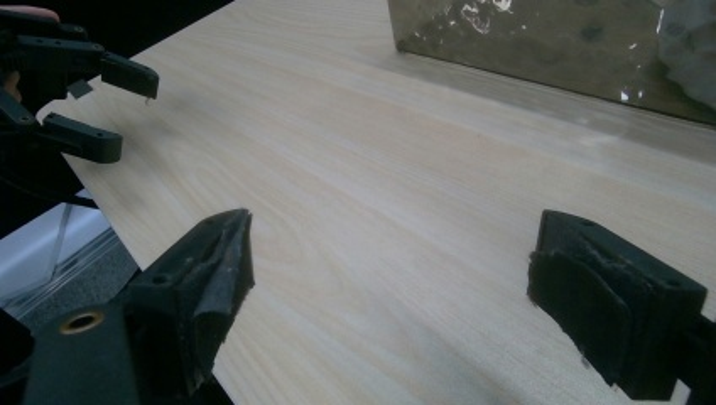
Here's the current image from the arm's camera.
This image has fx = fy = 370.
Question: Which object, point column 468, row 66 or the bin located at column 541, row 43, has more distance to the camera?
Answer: Point column 468, row 66.

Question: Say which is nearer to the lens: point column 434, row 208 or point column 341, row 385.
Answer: Point column 341, row 385.

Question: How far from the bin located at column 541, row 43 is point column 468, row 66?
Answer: Around 58 mm.

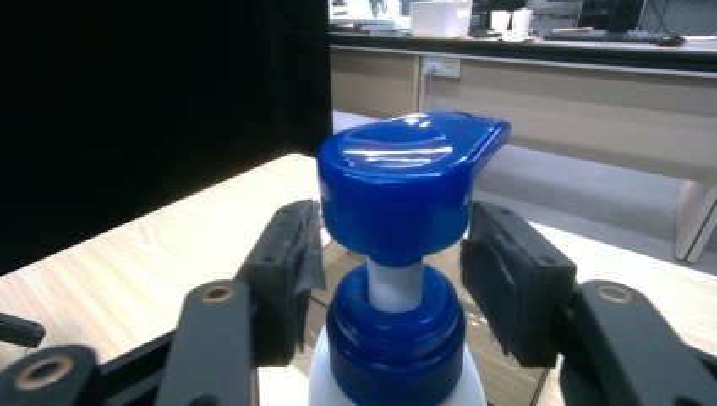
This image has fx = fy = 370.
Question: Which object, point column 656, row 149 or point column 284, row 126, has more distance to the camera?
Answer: Point column 284, row 126.

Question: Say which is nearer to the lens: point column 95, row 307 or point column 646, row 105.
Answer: Point column 95, row 307.

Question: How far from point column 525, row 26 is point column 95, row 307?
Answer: Around 1910 mm.

